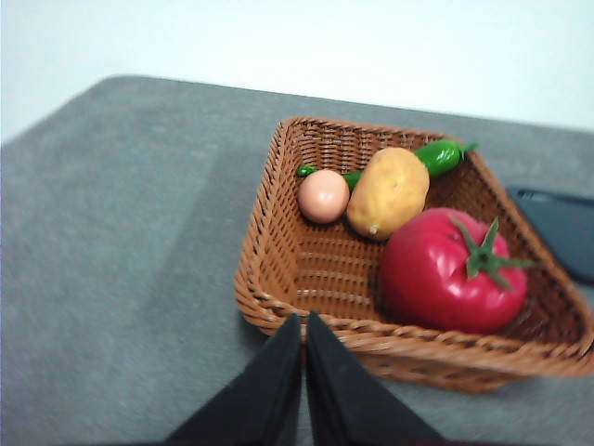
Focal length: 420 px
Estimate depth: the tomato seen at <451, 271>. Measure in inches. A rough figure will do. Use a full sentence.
The camera sees the tomato seen at <451, 271> at a depth of 9 inches.

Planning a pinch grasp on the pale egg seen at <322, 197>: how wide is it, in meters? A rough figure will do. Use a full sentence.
Width-wise, the pale egg seen at <322, 197> comes in at 0.04 meters.

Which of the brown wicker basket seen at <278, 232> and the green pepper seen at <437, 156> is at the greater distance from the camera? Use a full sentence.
Depth comparison of the brown wicker basket seen at <278, 232> and the green pepper seen at <437, 156>: the farther is the green pepper.

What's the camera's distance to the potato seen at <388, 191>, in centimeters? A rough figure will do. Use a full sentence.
From where the picture was taken, the potato seen at <388, 191> is about 32 centimeters away.

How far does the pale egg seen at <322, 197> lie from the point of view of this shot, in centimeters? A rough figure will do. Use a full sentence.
From the viewpoint of this photo, the pale egg seen at <322, 197> is 34 centimeters away.

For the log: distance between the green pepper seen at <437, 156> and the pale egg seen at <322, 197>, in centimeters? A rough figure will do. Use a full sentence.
The distance from the green pepper seen at <437, 156> to the pale egg seen at <322, 197> is 14 centimeters.

